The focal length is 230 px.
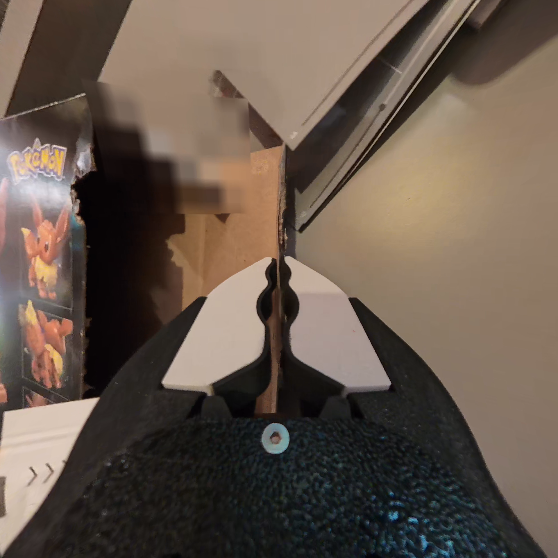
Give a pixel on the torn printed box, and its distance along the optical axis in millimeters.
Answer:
(39,241), 152 millimeters

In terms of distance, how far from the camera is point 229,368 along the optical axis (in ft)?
0.220

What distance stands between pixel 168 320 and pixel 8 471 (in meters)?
0.111

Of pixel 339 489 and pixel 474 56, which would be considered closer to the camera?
pixel 339 489

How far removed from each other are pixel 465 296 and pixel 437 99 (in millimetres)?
117

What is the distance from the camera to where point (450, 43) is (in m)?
0.133

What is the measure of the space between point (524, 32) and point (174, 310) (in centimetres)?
27.7

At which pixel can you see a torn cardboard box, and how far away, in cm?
[241, 235], 17.0 cm

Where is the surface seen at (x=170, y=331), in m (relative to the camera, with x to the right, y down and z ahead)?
(-0.037, 0.018, 0.079)

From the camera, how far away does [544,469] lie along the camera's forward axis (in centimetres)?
12.8

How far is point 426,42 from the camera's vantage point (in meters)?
0.113

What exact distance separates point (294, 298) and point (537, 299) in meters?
0.137

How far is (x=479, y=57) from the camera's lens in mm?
130

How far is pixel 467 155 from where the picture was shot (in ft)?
0.439

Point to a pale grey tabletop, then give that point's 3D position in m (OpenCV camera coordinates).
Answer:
(423, 241), at (0.089, -0.023, 0.144)

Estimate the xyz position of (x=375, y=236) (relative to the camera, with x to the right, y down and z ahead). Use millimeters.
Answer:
(63, -28, 153)

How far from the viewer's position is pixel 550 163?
0.122m

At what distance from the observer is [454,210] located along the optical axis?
137 millimetres

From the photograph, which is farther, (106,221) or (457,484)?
(106,221)

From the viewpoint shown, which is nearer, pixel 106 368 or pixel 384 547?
pixel 384 547
